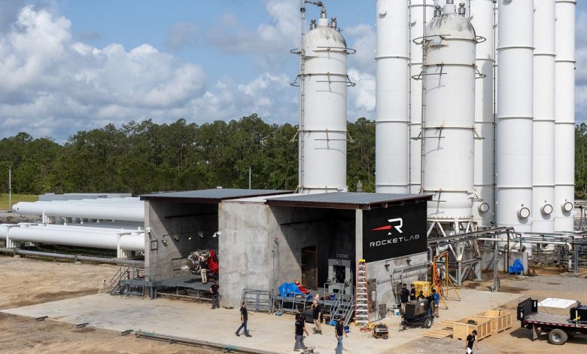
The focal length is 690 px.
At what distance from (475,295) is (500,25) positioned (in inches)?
820

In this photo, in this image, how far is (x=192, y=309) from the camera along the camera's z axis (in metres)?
31.3

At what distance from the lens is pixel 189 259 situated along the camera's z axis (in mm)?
36062

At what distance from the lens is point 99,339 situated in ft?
85.3

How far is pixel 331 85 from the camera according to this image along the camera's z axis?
145 feet

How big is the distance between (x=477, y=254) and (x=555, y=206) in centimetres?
1504

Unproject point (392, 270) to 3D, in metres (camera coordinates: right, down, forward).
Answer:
(4.42, 4.15, 30.64)

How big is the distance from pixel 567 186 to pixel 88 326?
38.5 m

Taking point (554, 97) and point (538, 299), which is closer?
point (538, 299)

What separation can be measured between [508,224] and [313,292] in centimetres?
1971

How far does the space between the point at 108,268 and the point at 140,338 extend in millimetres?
20394

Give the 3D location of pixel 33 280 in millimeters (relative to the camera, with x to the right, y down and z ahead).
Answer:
(-15552, 6189, 41062)

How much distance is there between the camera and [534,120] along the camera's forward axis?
1921 inches

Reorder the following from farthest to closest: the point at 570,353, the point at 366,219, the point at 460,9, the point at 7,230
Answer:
the point at 7,230 → the point at 460,9 → the point at 366,219 → the point at 570,353

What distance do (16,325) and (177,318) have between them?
6.59 meters

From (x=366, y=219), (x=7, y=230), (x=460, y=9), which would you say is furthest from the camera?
(x=7, y=230)

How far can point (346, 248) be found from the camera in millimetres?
35500

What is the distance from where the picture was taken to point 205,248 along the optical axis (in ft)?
126

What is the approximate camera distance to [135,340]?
25875 millimetres

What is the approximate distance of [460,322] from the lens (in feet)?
87.9

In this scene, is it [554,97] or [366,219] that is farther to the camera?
[554,97]

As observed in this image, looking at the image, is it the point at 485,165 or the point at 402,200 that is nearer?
the point at 402,200

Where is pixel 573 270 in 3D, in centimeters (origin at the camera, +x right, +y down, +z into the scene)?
(1766, 592, 4338)
